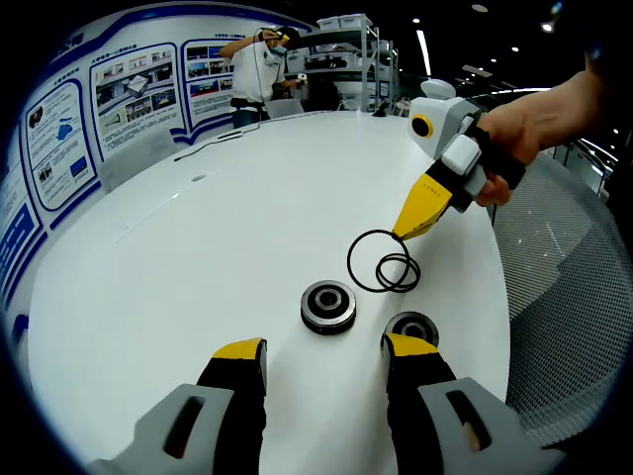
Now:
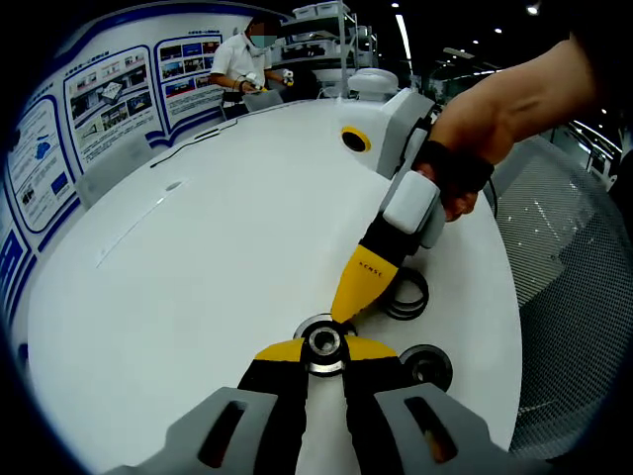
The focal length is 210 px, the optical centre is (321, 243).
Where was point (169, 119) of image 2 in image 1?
[192, 118]
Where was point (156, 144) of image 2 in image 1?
[178, 141]
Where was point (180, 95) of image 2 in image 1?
[204, 96]
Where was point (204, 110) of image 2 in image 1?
[226, 112]
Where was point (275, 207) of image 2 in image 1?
[293, 201]
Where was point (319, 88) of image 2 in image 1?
[340, 100]
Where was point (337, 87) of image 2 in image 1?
[356, 100]
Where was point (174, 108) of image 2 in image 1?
[197, 107]
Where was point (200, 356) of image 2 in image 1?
[215, 314]
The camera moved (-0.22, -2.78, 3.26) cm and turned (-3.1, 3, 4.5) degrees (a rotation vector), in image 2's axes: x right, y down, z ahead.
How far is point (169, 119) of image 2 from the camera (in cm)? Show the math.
In image 1: (192, 118)
Lens distortion: too large to triangulate
Depth by eye ≈ 140.6 cm
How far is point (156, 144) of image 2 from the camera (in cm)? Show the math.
In image 1: (178, 141)
Lens distortion: too large to triangulate
Depth by eye ≈ 141.4 cm
